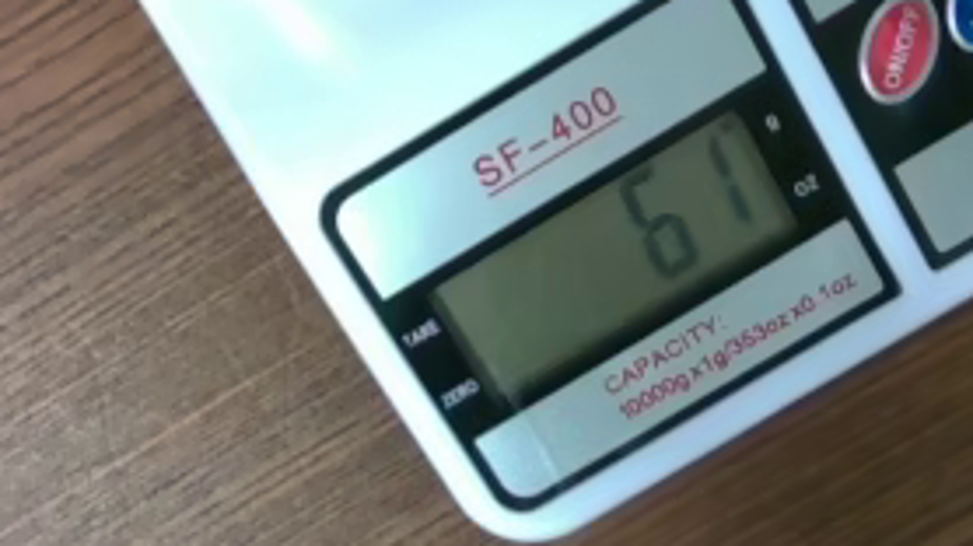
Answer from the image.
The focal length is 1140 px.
(1) What is the true length of the display, not its size in pixels? Measure in meters. Number only.
Solution: 0.050
(2) need width of the display
Measure in meters. Number only.
Solution: 0.019
